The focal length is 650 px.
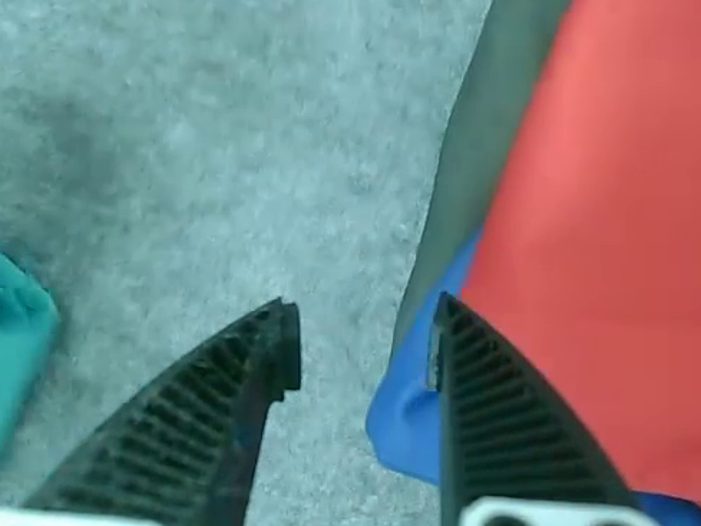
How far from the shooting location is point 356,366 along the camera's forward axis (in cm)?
24.8

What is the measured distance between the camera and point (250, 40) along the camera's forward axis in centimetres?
23.5

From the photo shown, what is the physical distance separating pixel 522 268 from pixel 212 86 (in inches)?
5.17

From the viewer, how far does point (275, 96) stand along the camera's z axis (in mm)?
237

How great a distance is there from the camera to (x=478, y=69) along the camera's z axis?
21.4 cm

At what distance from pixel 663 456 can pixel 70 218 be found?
0.668 feet

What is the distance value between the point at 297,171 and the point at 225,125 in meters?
0.031

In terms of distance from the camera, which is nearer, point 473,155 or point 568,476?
point 568,476

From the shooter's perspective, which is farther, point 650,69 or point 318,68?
point 318,68

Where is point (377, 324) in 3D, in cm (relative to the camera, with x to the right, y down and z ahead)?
(1.0, 2.3, 24.8)

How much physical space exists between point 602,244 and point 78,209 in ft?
0.576

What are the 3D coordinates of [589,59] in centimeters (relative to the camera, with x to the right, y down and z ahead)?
(6.4, -5.4, 17.3)

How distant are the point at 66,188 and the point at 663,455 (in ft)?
0.683

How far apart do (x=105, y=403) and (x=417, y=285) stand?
4.81 inches

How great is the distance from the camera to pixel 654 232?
6.86 inches

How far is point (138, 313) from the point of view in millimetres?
238

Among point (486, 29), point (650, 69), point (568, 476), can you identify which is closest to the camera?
point (568, 476)

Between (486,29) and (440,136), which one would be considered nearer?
(486,29)

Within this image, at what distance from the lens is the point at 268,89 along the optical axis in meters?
0.237

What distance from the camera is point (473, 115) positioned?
0.214m

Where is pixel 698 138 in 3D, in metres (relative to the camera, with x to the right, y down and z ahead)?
(0.092, -0.033, 0.174)

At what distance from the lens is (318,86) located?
0.238 meters

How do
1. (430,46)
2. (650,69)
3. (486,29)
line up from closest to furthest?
1. (650,69)
2. (486,29)
3. (430,46)
